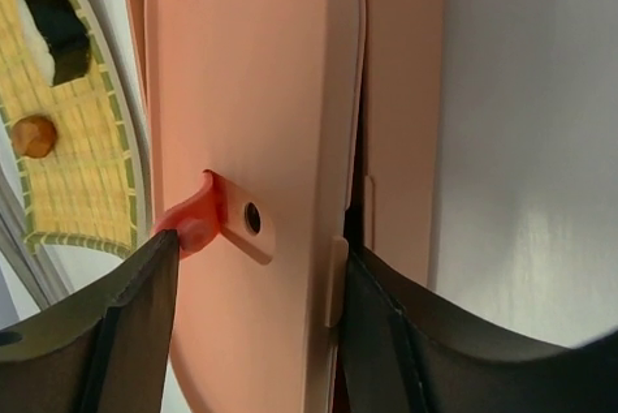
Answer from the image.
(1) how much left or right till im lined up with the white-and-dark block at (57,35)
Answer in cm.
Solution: 10.2cm left
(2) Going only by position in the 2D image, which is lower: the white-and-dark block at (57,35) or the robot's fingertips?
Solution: the robot's fingertips
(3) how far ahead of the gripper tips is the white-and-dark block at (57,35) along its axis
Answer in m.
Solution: 0.143m
